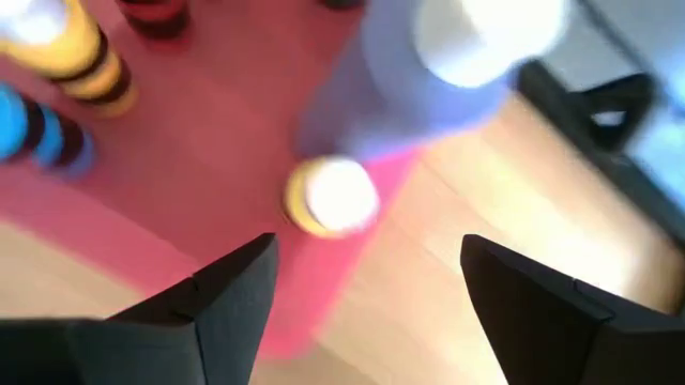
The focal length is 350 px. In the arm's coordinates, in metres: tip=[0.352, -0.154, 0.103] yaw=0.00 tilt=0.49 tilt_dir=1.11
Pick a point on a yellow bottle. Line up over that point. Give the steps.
Yellow bottle: pixel (329, 197)
Spot straight below the gripper: (314, 232)
Error right in the image ≈ -0.011 m (measured parallel to the ground, though from here the point appears right of the landing spot)
Error up in the image ≈ 0.017 m
Image right, in the arm's axes = (cos(yaw), sin(yaw)) = (cos(0.00), sin(0.00)) = (1.000, 0.000)
Image up, in the arm's axes = (-sin(yaw), cos(yaw)) = (0.000, 1.000)
Move = error right × image right + error up × image up = -0.011 × (1.000, 0.000) + 0.017 × (0.000, 1.000) = (-0.011, 0.017) m
Goal = tip + move = (0.352, -0.154) + (-0.011, 0.017) = (0.341, -0.137) m
Length of the move = √((-0.011)² + 0.017²) = 0.02025 m
Lined up to begin with (within 0.02 m)? 0.02025 ≥ 0.02, so no
